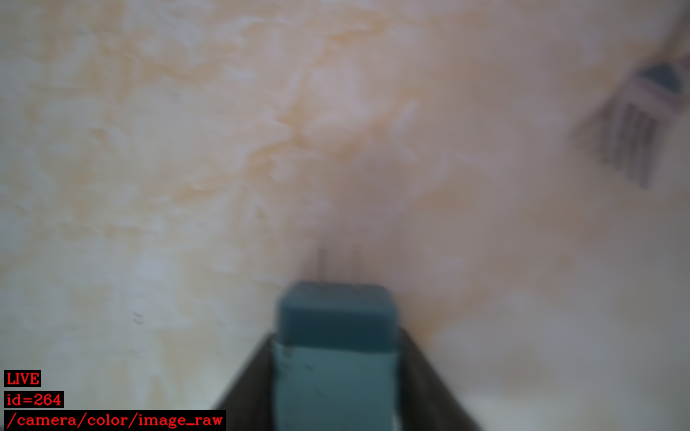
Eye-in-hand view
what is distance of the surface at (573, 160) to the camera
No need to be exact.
~0.10 m
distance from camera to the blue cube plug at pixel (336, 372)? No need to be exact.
~0.08 m
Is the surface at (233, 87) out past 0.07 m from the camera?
yes
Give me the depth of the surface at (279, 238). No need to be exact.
~0.11 m
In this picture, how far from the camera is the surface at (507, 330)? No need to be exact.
~0.10 m
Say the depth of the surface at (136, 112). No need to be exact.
~0.12 m
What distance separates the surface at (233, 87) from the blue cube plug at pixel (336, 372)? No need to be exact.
~0.12 m
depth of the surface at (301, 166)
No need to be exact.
~0.11 m
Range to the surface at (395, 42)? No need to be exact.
~0.11 m
